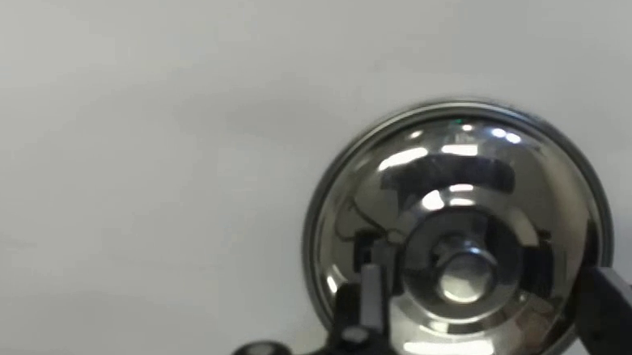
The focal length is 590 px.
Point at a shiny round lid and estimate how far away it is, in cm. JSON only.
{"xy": [461, 183], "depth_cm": 16.7}
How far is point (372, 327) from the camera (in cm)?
12.9
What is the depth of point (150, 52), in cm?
17.2
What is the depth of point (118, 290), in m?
0.188
